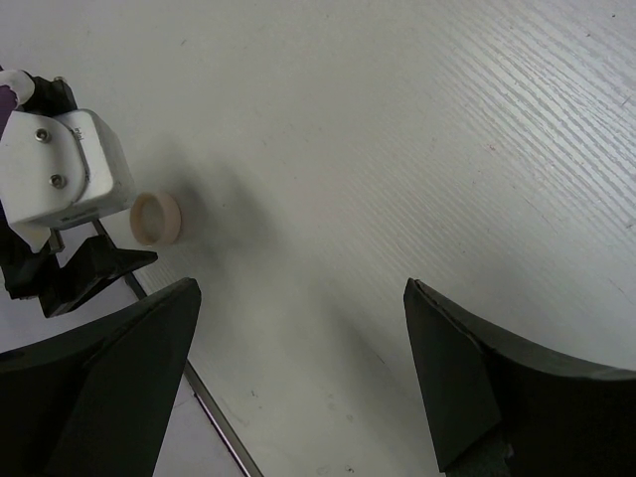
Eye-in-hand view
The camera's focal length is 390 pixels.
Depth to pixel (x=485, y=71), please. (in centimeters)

21.7 centimeters

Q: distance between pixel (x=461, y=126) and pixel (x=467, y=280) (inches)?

3.5 inches

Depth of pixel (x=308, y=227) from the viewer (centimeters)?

28.1 centimeters

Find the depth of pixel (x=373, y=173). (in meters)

0.254 meters

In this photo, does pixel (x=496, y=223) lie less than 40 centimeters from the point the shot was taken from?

yes

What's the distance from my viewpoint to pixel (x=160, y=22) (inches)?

13.4 inches

